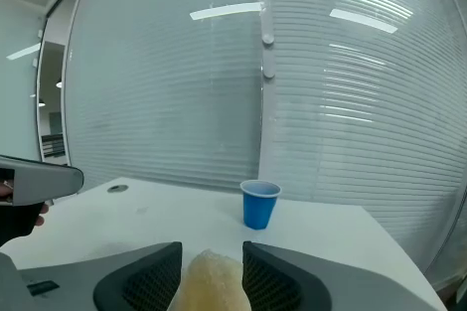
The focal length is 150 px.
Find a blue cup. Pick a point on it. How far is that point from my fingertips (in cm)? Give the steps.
Where the fingertips would meet: at (204, 237), depth ≈ 10.7 cm
Blue cup: at (253, 201), depth ≈ 23.5 cm
Forward = object depth - fingertip depth = 23.5 - 10.7 = 12.8 cm
Right of the fingertips ≈ 7.1 cm
Down from the fingertips ≈ 0.2 cm
Distance = sqrt(forward^2 + right^2 + down^2) = sqrt(12.8^2 + 7.1^2 + 0.2^2) = 14.6 cm
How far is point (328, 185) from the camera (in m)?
0.381
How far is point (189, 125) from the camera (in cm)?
46.1
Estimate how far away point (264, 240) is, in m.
0.226
